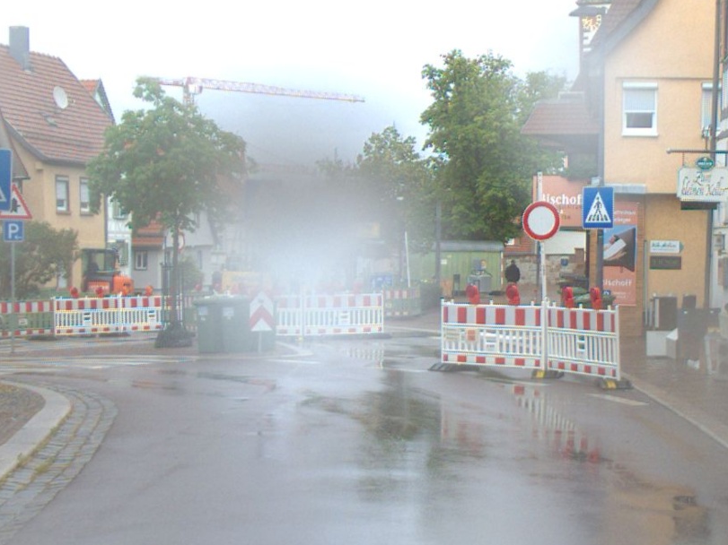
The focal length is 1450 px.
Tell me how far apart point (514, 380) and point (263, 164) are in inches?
466

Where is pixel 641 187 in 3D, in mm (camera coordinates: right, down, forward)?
(6558, -1914, 33860)

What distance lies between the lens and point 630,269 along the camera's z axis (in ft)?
112

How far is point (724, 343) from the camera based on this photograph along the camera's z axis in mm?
20353

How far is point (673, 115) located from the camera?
33.8 m

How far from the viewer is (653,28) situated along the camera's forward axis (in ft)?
111

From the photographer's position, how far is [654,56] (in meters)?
33.8

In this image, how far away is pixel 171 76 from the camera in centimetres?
2766

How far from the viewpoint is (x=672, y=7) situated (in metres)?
33.7

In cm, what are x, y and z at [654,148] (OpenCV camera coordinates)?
(687, -280, 3389)

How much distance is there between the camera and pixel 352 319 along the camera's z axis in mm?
35456

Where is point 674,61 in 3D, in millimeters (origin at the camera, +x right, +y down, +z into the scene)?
(7302, -4738, 33710)

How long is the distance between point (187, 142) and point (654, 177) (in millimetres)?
10983

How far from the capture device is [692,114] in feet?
111
